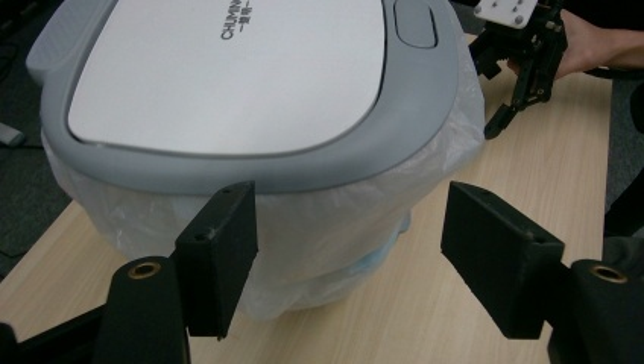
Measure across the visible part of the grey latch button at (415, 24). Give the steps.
Real span ≈ 2.0 cm
Endpoints: (395, 24), (433, 24)
Apparent span = 433 - 395 = 38 px
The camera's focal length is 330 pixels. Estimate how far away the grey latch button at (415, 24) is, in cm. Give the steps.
Depth = focal length * real span / apparent span = 330 * 2.0 / 38 = 17.4 cm
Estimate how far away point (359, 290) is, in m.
0.347
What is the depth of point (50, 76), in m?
0.161
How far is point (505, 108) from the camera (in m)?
0.342
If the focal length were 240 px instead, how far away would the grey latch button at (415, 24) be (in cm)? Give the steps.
Depth = focal length * real span / apparent span = 240 * 2.0 / 38 = 12.6 cm
